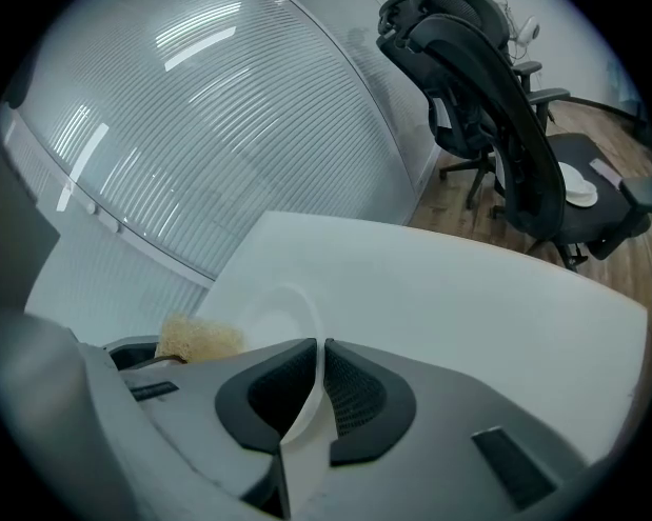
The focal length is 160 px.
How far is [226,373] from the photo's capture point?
0.06m

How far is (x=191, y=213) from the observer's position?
0.36 metres

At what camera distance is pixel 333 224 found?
0.19 m

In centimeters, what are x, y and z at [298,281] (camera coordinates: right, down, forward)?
(-3.1, 2.4, 17.5)

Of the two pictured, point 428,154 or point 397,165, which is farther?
point 428,154

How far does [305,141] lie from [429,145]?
1.22 meters

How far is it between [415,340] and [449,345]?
0.064 feet

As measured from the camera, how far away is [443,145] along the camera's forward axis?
63.3 centimetres

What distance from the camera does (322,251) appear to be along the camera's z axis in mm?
178

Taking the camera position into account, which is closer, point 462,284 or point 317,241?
point 462,284

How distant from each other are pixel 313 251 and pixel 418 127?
4.549 ft

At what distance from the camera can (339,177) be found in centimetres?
62.8

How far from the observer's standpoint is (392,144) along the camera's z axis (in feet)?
2.47

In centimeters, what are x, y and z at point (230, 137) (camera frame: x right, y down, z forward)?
(-28.4, -36.7, 35.3)

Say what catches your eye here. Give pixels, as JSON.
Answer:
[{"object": "sponge", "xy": [198, 336]}]

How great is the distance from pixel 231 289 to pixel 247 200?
0.30 meters

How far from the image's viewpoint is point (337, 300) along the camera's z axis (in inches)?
5.16

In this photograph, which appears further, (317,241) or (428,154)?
(428,154)
